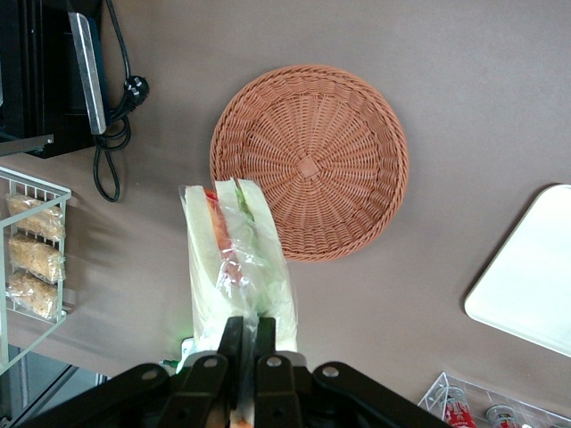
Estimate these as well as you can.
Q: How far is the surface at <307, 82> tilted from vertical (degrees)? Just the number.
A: 34
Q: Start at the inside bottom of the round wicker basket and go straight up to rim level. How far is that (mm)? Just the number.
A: 42
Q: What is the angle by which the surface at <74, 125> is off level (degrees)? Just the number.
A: 89
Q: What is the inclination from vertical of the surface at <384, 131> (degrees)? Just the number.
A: 30
